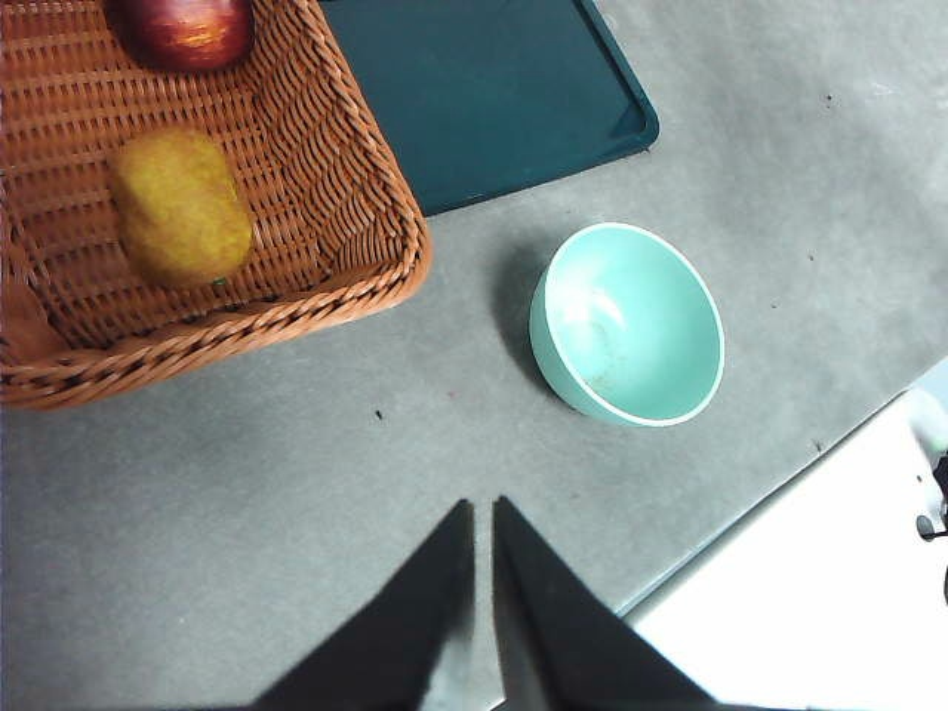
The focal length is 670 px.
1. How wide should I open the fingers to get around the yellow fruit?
4.9 cm
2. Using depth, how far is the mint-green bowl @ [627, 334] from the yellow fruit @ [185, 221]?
26.9 cm
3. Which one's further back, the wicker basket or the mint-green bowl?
the mint-green bowl
